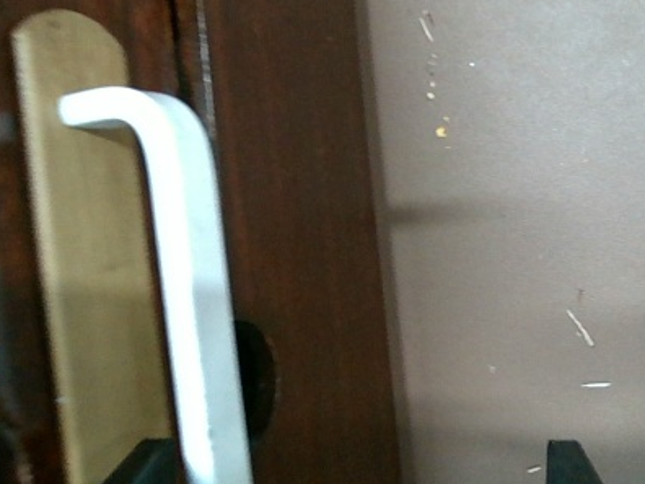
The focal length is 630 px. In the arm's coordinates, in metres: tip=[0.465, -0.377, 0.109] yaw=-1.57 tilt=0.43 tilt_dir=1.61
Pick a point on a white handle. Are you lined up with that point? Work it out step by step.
White handle: pixel (170, 131)
Spot straight below the gripper: (489, 334)
Offset right in the image ≈ -0.024 m
Offset up in the image ≈ 0.083 m
Image right, in the arm's axes = (cos(yaw), sin(yaw)) = (cos(-1.57), sin(-1.57)) = (0.001, -1.000)
Image up, in the arm's axes = (-sin(yaw), cos(yaw)) = (1.000, 0.001)
Move = offset right · image right + offset up · image up = -0.024 · (0.001, -1.000) + 0.083 · (1.000, 0.001) = (0.083, 0.024) m
New position = tip + move = (0.465, -0.377) + (0.083, 0.024) = (0.548, -0.353) m
Length of the move = √(0.083² + 0.024²) = 0.086 m
Lined up (within 0.02 m)? 0.086 ≥ 0.02, so no
